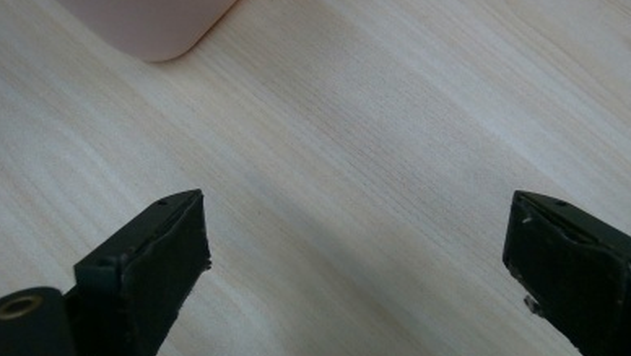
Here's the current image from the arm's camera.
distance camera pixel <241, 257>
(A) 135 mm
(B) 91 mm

(A) 135 mm

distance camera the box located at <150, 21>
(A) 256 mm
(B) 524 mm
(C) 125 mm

(C) 125 mm

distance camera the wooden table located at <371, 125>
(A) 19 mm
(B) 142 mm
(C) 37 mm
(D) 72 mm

(B) 142 mm

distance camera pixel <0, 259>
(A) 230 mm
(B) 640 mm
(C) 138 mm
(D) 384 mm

(C) 138 mm

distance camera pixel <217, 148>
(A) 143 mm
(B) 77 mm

(A) 143 mm

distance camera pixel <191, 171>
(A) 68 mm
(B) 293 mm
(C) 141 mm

(C) 141 mm

